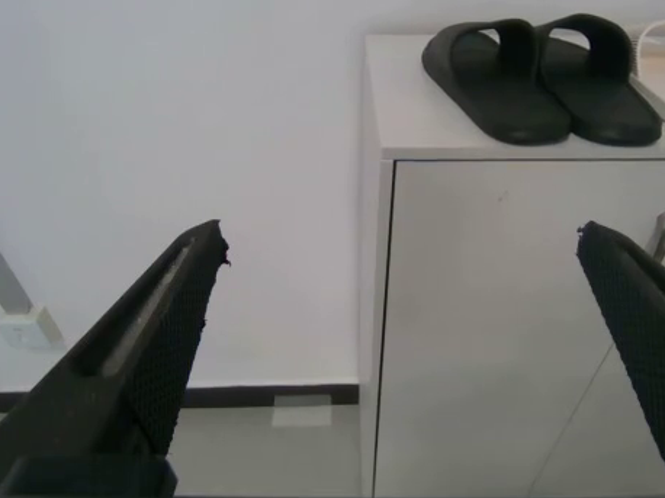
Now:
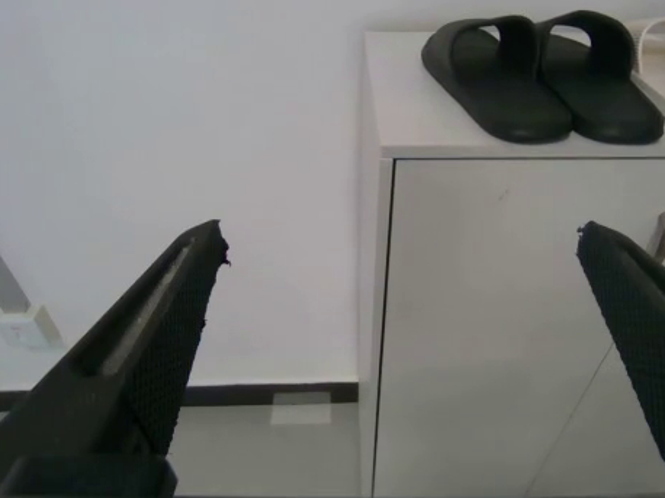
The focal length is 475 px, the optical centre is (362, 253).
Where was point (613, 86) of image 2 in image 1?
[611, 89]
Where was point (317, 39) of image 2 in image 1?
[318, 42]
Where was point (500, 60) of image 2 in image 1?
[499, 63]
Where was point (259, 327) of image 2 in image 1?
[260, 328]
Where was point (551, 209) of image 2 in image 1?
[550, 211]
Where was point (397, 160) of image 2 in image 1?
[397, 161]
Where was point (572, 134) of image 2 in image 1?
[571, 136]
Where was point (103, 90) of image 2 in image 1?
[106, 93]
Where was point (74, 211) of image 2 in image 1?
[77, 212]
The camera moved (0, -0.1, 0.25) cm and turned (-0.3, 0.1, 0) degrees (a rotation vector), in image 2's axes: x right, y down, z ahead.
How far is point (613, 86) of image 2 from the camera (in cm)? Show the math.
In image 1: (611, 89)
Lens distortion: small
With the camera's turn undone = (611, 89) rotated by (0.3, -0.1, 0) degrees = (610, 86)
Shift in x = 610 - 613 = -3 px, too small to triangulate
Depth: about 30.6 cm
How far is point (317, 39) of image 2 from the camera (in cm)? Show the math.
In image 1: (318, 42)
Lens distortion: small
With the camera's turn undone = (318, 42) rotated by (0.3, -0.1, 0) degrees = (317, 39)
Shift in x = 317 - 317 = 0 px, too small to triangulate
Depth: about 43.8 cm
